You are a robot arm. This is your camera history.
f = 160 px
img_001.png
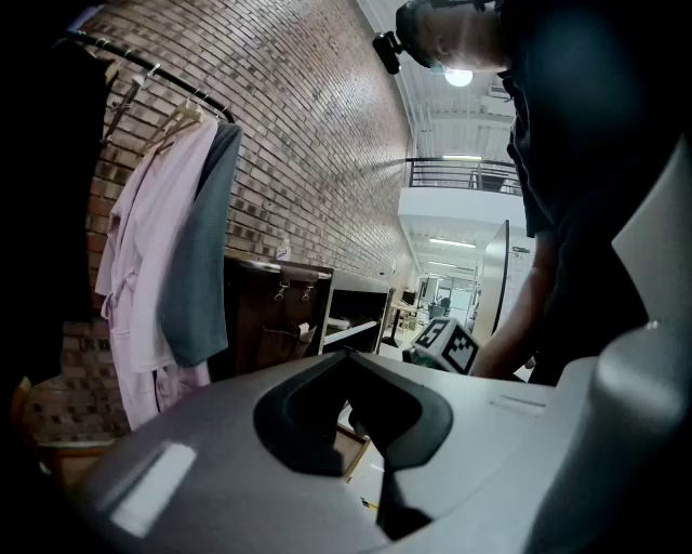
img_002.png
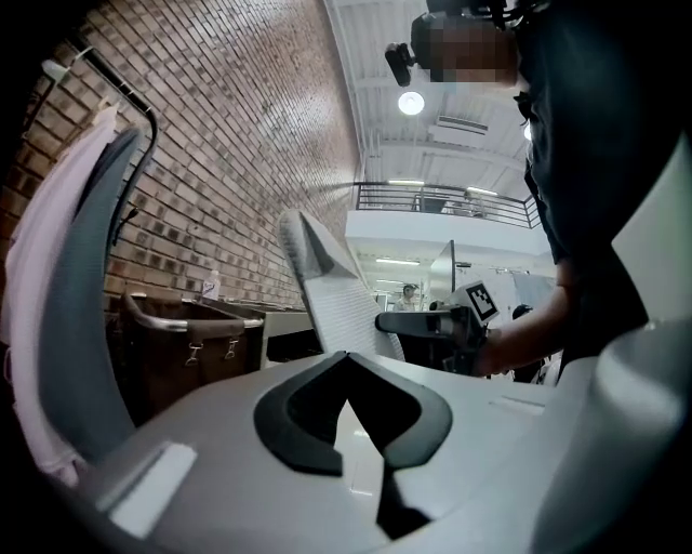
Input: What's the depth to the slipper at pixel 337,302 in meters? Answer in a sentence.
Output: The slipper at pixel 337,302 sits about 0.2m away.
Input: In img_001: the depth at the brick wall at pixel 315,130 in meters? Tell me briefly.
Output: Roughly 0.9m from the viewpoint.
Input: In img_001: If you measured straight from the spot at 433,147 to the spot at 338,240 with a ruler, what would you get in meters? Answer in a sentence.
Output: They're about 4.7m apart.
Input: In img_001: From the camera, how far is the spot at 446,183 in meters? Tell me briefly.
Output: Close to 2.9m.
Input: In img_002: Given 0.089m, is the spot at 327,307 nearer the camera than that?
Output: Nope
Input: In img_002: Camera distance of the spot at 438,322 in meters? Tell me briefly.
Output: Roughly 0.2m from the viewpoint.
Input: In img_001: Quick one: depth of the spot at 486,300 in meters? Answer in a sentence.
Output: Its depth is about 1.4m.
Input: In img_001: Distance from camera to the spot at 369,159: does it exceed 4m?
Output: Nope
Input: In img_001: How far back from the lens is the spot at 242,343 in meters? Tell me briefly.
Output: Estimated at 0.4m.
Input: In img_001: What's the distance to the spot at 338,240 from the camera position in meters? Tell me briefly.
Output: Looks like 1.5m.
